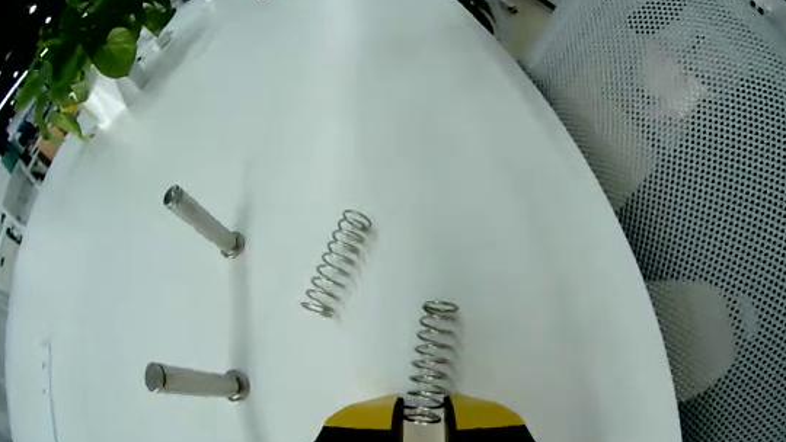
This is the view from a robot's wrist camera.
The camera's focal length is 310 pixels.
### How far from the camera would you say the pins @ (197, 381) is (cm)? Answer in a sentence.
From where the picture was taken, the pins @ (197, 381) is about 9.7 cm away.

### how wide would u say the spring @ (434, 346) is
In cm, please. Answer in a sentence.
The spring @ (434, 346) measures 1.8 cm across.

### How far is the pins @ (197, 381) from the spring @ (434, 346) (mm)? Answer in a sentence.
distance from the pins @ (197, 381) to the spring @ (434, 346) is roughly 105 mm

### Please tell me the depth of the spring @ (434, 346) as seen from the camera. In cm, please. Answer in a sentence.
The spring @ (434, 346) has a depth from the camera of 13.1 cm.

